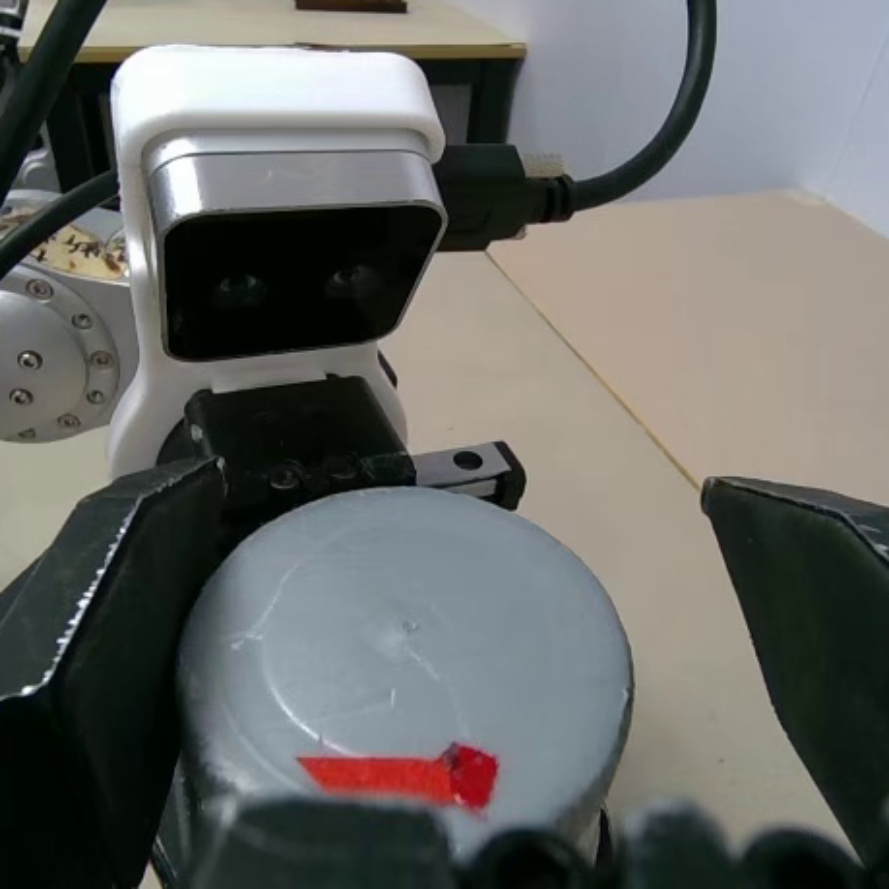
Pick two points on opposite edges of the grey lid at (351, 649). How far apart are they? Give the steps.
True span ≈ 4.5 cm
Endpoints: (192, 614), (627, 710)
Span in pixels = √((627 - 192)² + (710 - 614)²) = 445 px
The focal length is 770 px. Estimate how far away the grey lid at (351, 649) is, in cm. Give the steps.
Depth = focal length × true span / span in pixels = 770 × 4.5 / 445 = 7.8 cm
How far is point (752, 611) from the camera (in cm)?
9.1
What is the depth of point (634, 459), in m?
0.420
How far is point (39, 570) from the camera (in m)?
0.066
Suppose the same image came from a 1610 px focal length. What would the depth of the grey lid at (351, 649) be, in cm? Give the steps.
Depth = focal length × true span / span in pixels = 1610 × 4.5 / 445 = 16.3 cm
